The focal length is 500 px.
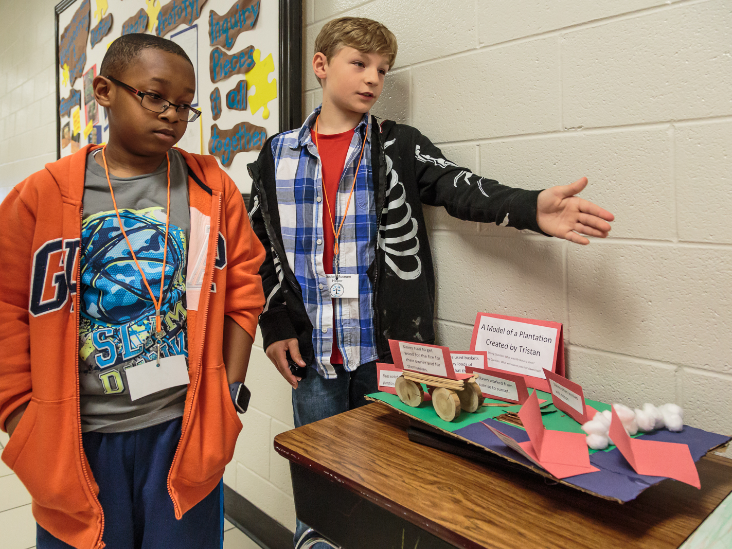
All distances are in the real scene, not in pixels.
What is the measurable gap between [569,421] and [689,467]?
20 centimetres

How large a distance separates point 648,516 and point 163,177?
3.40 feet

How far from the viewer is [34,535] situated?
1828 millimetres

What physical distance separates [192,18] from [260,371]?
1442 mm

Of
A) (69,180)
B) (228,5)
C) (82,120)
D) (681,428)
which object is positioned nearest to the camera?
(681,428)

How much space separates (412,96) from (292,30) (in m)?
0.53

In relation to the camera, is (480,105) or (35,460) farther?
(480,105)

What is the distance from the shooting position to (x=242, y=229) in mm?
1129

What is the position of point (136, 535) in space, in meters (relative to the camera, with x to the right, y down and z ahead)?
(-0.46, 0.52, 1.01)

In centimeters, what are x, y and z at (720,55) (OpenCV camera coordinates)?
(60, -37, 85)

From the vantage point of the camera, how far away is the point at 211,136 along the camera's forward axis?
6.52 feet

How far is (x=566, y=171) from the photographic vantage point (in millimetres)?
1052

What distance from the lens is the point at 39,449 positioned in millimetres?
879

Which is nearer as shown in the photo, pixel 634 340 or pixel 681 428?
pixel 681 428

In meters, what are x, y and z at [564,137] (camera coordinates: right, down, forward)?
(0.42, -0.29, 1.05)

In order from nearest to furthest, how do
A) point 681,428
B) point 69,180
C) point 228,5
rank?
point 681,428 < point 69,180 < point 228,5

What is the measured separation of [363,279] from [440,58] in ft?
1.94

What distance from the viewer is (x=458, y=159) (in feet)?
4.08

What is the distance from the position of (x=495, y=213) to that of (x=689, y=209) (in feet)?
1.12

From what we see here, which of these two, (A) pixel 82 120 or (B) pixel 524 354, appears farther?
(A) pixel 82 120

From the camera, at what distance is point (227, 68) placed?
1875 mm

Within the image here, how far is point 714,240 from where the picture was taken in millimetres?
877

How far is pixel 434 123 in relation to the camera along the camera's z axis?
129 centimetres
